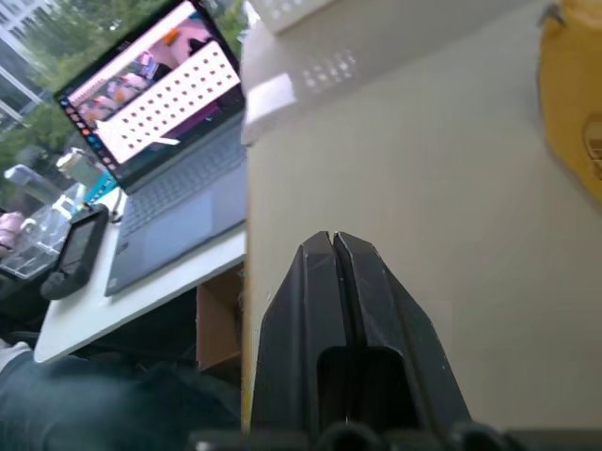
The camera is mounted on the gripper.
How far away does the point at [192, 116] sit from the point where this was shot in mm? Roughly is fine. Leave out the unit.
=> 595
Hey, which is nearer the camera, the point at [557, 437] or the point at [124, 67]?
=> point at [557, 437]
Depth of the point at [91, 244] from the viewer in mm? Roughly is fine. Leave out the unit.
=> 635
